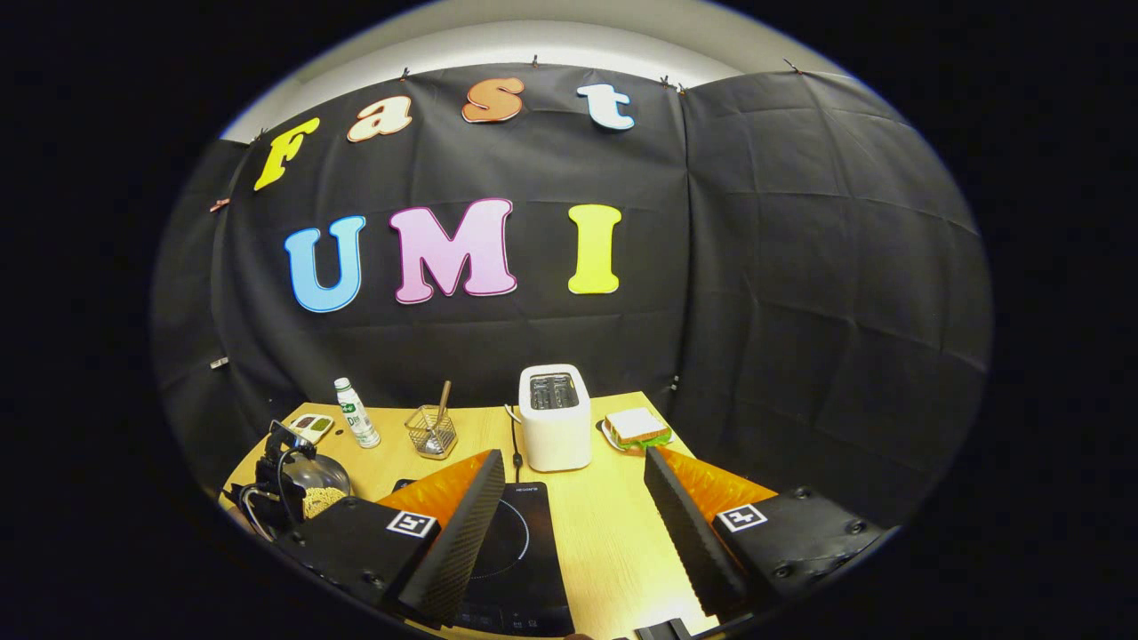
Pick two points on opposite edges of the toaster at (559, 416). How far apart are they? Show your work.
Actual span ≈ 12.2 cm
Edge pixels: (519, 419), (590, 415)
Span in the image = √((590 - 519)² + (419 - 415)²) = 71 px
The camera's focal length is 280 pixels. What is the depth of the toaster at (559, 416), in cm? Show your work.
Distance from the camera = focal length × actual span / span in the image = 280 × 12.2 / 71 = 48.1 cm
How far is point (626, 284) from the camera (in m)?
0.91
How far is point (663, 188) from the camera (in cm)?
85.7
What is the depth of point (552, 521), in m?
0.33
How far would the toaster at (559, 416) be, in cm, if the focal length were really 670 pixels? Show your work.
Distance from the camera = focal length × actual span / span in the image = 670 × 12.2 / 71 = 115.1 cm
